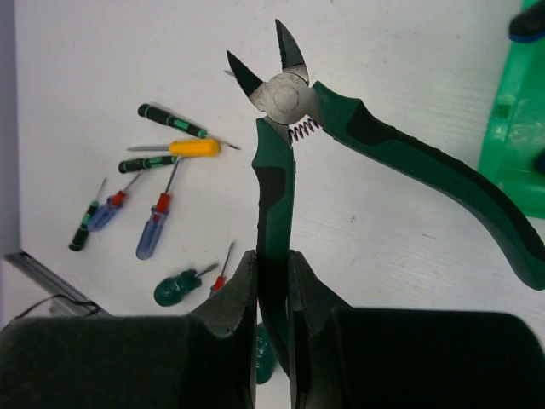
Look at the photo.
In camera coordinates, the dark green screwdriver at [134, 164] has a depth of 41.5 cm.
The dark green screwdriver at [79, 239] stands 1.6 cm high.
